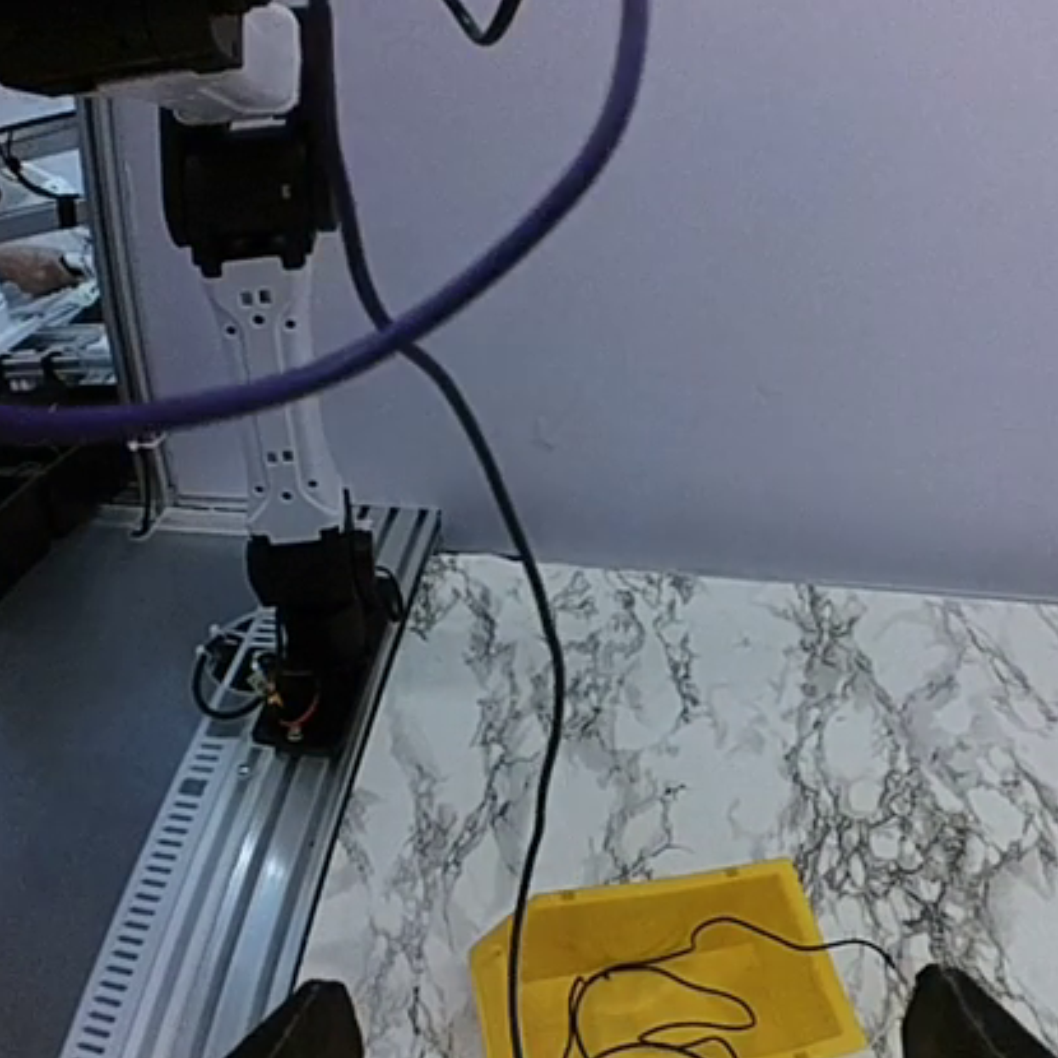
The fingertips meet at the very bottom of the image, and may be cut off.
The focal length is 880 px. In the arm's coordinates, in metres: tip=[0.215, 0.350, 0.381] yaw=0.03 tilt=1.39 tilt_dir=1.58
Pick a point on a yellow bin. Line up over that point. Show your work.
Yellow bin: pixel (579, 931)
Spot straight below the gripper: below the picture
Offset right in the picture ≈ 0.006 m
Offset up in the picture ≈ 0.203 m
Picture right, in the arm's axes = (cos(yaw), sin(yaw)) = (cos(0.03), sin(0.03)) = (1.000, 0.030)
Picture up, in the arm's axes = (-sin(yaw), cos(yaw)) = (-0.030, 1.000)
Move = offset right × picture right + offset up × picture up = 0.006 × (1.000, 0.030) + 0.203 × (-0.030, 1.000) = (0.000, 0.203) m
Goal = tip + move = (0.215, 0.350) + (0.000, 0.203) = (0.215, 0.553) m
Length of the move = √(0.000² + 0.203²) = 0.203 m
Lined up to begin with (within 0.02 m)? 0.203 ≥ 0.02, so no
